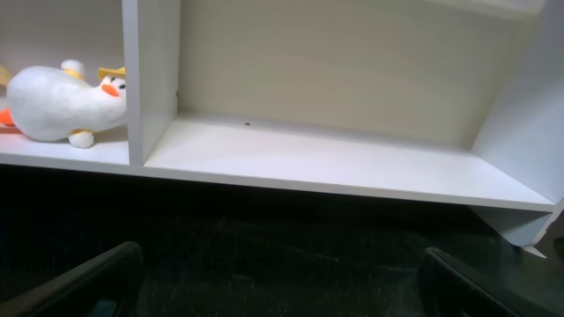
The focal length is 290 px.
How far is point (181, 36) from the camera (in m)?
0.428
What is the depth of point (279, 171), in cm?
34.5
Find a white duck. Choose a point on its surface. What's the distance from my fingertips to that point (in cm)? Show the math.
Where the fingertips would meet: pixel (281, 249), depth ≈ 9.9 cm
White duck: pixel (62, 109), depth ≈ 29.2 cm
Forward = object depth - fingertip depth = 29.2 - 9.9 = 19.3 cm
Right of the fingertips ≈ -22.3 cm
Down from the fingertips ≈ -8.3 cm
Total distance = √(forward² + right² + down²) = √(19.3² + (-22.3)² + (-8.3)²) = 30.6 cm
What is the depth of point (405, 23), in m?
0.444
